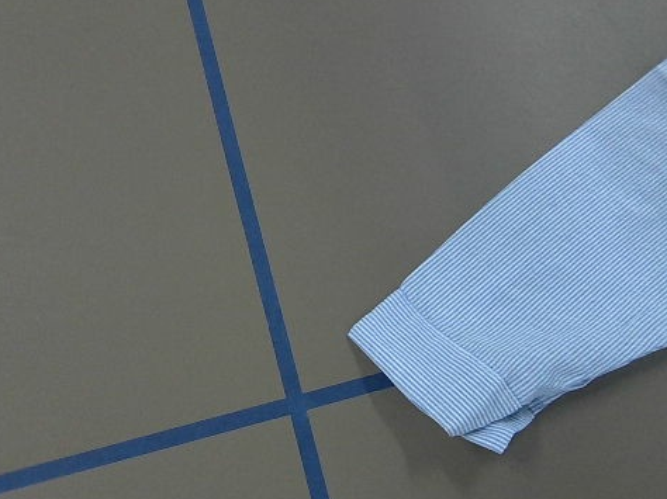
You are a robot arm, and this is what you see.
Tell me the distance between the camera and the spot at (x=557, y=111). Report lengths in cm. Just the number.
44.0
Compute the depth of the spot at (x=102, y=321) in camera coordinates. Report lengths in cm. Just the number.
38.6
Please tell me the depth of the spot at (x=20, y=99) as seen from the camera. Report lengths in cm. Just the number.
42.2
Taking depth into account, what's the distance between the spot at (x=20, y=99) and the spot at (x=632, y=319)? Report lengths in cm. Just the number.
40.5
Can you tell if the spot at (x=23, y=321) is more than 20 cm away from the camera?
yes
what is distance of the spot at (x=141, y=141) to the camera
Report lengths in cm. Just the number.
41.8
Are the camera and the spot at (x=588, y=419) more than 18 cm apart?
yes
